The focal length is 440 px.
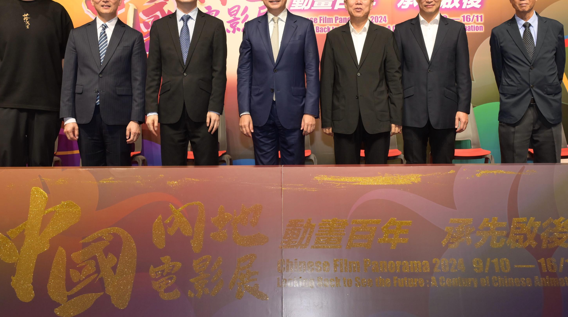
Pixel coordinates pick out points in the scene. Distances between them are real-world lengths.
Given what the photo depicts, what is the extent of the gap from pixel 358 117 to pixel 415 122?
36 centimetres

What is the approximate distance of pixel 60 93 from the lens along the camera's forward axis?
262 cm

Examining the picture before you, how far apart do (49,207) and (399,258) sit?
1.37m

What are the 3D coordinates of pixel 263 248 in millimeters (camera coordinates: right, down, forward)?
(-79, 339, 1681)

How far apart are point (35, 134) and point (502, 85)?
9.38ft

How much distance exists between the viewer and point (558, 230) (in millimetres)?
1705

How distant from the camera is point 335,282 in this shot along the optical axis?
5.40 ft

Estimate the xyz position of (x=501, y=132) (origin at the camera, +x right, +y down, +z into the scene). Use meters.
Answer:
(1.38, -0.17, 2.83)

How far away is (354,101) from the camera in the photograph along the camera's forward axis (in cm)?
260

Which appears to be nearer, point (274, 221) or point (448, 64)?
point (274, 221)

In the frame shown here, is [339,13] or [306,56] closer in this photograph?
[306,56]

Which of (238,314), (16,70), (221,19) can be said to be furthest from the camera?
(221,19)

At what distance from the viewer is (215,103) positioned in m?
2.56

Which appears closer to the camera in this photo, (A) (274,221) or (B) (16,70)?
(A) (274,221)

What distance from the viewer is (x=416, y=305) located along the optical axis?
5.29 feet

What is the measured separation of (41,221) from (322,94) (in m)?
1.66

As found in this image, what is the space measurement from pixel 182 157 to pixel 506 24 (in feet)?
7.20

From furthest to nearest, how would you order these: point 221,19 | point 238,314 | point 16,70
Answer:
1. point 221,19
2. point 16,70
3. point 238,314

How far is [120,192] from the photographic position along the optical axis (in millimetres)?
1751

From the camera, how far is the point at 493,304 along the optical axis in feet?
5.31

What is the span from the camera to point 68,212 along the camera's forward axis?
5.67ft

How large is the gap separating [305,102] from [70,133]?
1366mm

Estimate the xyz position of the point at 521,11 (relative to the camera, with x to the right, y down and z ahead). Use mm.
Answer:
(1476, -917, 2749)
